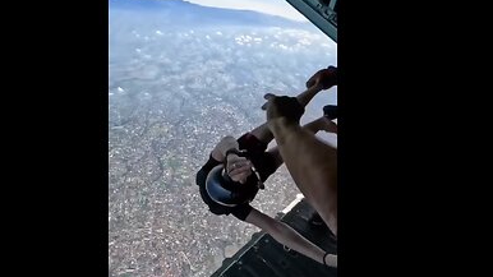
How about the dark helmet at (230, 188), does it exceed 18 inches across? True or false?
false

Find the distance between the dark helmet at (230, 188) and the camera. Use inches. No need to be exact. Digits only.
78

